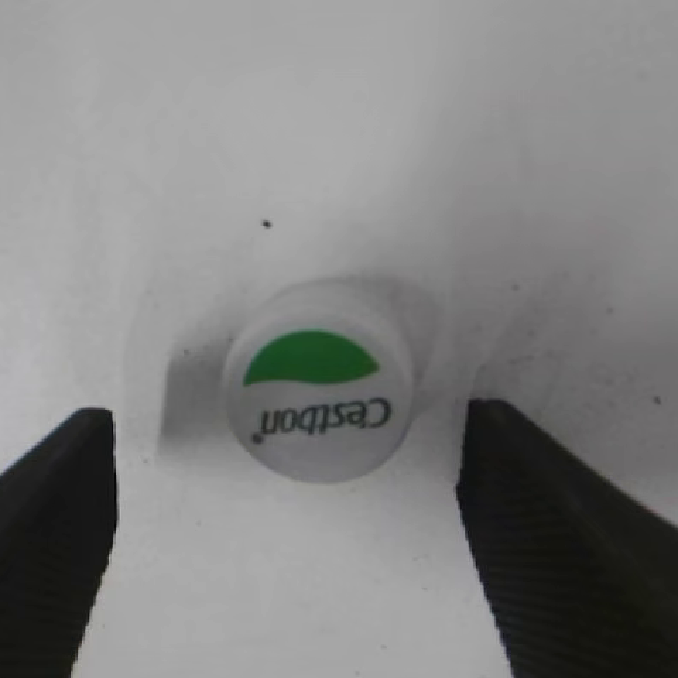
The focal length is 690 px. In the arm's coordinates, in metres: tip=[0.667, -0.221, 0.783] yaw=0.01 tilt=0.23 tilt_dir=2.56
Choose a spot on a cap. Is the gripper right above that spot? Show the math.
Cap: at (321, 379)
Going straight down, the gripper lands at: (293, 458)
Offset right in the picture ≈ 0.005 m
Offset up in the picture ≈ 0.018 m
Picture right, in the arm's axes = (cos(yaw), sin(yaw)) = (cos(0.01), sin(0.01)) = (1.000, 0.010)
Picture up, in the arm's axes = (-sin(yaw), cos(yaw)) = (-0.010, 1.000)
Move = offset right × picture right + offset up × picture up = 0.005 × (1.000, 0.010) + 0.018 × (-0.010, 1.000) = (0.005, 0.018) m
Goal = tip + move = (0.667, -0.221) + (0.005, 0.018) = (0.672, -0.203) m
Distance to move = √(0.005² + 0.018²) = 0.019 m
Lined up (within 0.02 m)? 0.019 < 0.02, so yes
